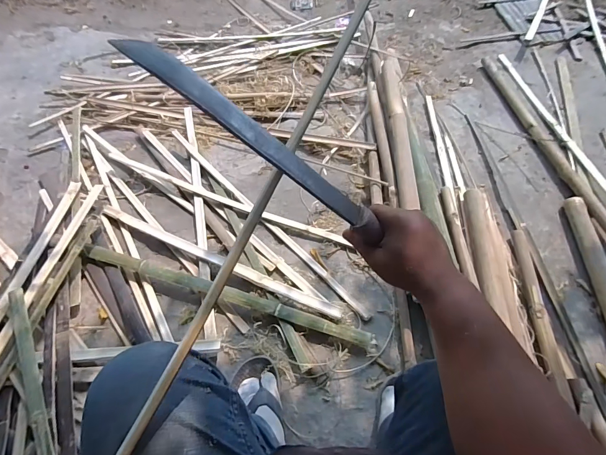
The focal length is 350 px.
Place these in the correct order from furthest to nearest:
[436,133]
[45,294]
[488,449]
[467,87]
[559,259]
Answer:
[467,87] → [436,133] → [559,259] → [45,294] → [488,449]

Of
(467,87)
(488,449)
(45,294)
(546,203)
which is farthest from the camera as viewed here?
(467,87)

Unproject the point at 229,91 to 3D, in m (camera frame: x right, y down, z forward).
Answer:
(-0.294, -0.545, 1.388)

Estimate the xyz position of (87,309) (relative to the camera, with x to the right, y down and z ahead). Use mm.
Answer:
(-562, 214, 904)

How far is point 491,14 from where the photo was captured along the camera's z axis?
5.862 feet

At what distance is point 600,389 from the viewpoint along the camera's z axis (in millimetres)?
790

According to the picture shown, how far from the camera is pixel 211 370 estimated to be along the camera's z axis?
45.1cm

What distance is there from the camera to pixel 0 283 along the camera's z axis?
922 mm

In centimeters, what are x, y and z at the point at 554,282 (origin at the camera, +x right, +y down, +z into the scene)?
(67.9, 14.8, 93.8)

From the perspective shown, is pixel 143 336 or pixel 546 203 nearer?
pixel 143 336

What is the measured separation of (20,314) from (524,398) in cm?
98.3

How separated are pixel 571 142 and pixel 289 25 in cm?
133.7

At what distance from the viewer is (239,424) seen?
432 millimetres

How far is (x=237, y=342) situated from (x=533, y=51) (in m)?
1.761

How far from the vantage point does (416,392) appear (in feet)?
1.434

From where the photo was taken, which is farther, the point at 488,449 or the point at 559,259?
the point at 559,259

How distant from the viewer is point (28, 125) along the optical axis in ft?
4.369

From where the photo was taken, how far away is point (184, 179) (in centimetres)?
111.8

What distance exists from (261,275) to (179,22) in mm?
1604

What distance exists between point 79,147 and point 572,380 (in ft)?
5.219

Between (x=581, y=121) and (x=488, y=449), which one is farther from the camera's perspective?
(x=581, y=121)

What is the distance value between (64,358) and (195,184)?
22.66 inches

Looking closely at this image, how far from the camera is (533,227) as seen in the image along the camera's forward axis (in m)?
1.020
